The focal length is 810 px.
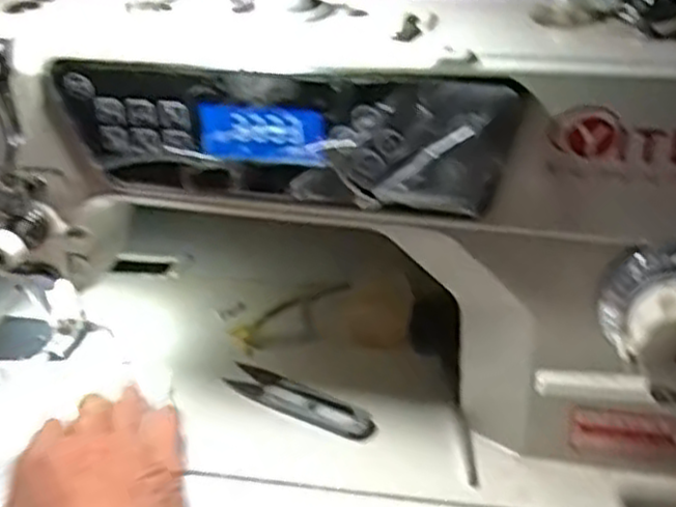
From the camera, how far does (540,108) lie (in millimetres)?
316

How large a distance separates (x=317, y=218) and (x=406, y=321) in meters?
0.15

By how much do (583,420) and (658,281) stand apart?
0.307ft

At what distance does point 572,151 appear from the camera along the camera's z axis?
1.067ft

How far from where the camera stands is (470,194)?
0.34 metres

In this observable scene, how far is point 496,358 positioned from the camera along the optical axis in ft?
1.33

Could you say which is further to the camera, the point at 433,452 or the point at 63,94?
the point at 433,452

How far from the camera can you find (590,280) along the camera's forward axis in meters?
0.36

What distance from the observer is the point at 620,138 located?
1.045 ft

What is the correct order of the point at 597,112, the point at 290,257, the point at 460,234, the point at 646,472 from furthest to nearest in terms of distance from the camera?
the point at 290,257, the point at 646,472, the point at 460,234, the point at 597,112

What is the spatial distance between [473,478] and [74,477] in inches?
7.56

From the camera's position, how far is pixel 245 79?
1.114 feet

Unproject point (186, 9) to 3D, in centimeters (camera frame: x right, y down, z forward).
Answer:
(-7.6, -12.1, 39.8)

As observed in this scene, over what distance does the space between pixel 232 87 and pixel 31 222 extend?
0.471 ft

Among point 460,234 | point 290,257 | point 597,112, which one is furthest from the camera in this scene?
point 290,257

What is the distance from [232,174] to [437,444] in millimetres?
178

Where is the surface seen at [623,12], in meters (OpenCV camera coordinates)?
(0.112, -0.095, 0.315)

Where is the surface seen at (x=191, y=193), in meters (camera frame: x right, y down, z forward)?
(-0.069, -0.028, 0.377)

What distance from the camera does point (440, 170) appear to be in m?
0.34

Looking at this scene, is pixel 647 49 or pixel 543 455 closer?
pixel 647 49

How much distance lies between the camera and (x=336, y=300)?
547mm

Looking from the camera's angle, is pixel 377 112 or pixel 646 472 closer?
pixel 377 112

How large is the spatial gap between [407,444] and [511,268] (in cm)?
12.3
